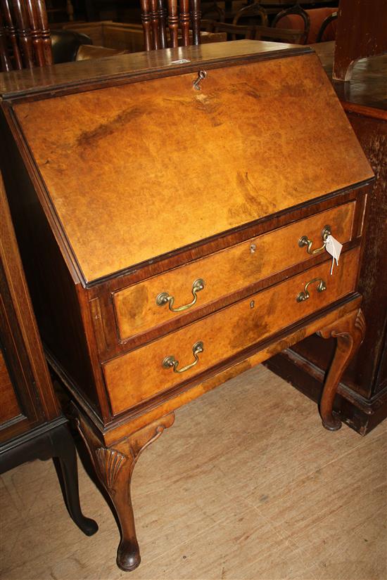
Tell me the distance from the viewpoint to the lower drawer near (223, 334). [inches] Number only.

71.1

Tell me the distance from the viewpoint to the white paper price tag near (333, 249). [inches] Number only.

74.5

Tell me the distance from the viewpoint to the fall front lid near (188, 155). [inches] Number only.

66.1

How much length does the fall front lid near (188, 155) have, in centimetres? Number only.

66.3

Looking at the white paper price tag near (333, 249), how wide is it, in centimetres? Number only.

3.9

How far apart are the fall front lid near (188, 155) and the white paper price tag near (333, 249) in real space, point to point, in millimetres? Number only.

455

